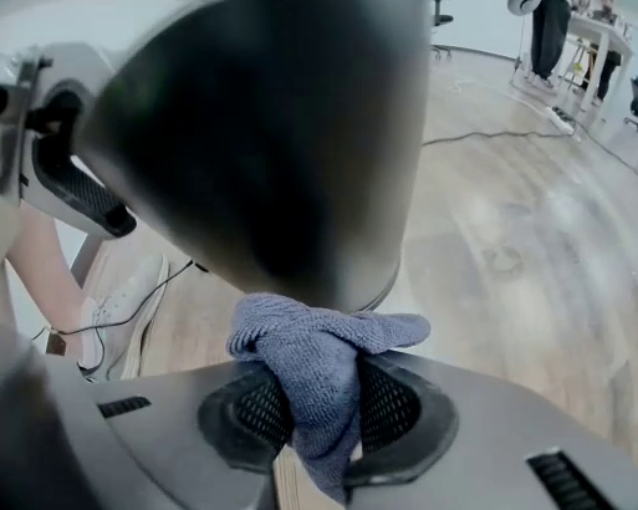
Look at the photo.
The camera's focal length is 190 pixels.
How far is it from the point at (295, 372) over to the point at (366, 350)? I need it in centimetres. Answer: 3.2 centimetres.
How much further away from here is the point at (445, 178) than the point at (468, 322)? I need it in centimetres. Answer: 12.0 centimetres.
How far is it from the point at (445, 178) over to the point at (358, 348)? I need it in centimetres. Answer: 37.3 centimetres.
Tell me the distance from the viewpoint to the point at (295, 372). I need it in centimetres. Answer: 6.5 centimetres.
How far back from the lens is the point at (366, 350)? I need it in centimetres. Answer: 7.6 centimetres.
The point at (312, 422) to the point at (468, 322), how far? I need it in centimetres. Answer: 21.9 centimetres.
